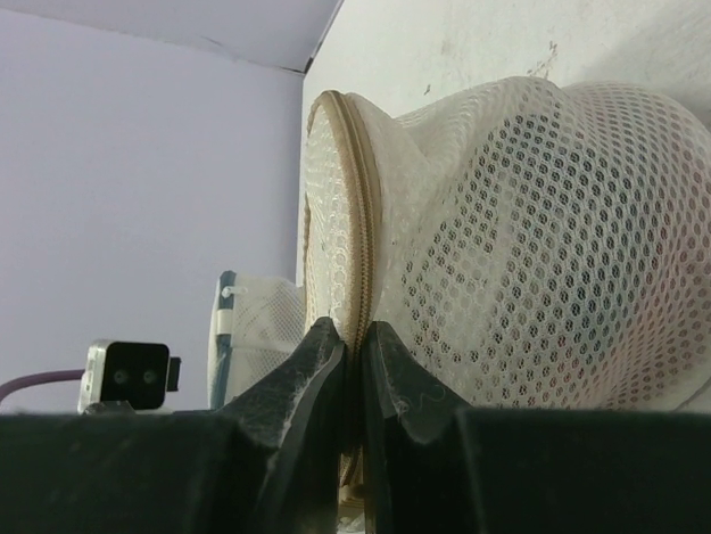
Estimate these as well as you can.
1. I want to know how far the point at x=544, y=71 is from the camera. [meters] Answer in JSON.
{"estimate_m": 0.291}
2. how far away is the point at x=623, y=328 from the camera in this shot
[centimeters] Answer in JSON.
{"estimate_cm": 15.8}
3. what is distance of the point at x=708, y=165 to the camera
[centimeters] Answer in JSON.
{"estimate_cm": 16.3}
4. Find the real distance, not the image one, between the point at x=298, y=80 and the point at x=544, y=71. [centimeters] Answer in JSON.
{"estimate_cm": 73.5}
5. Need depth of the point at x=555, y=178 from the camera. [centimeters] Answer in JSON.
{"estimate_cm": 16.1}
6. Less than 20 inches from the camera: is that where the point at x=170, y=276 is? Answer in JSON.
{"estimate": false}
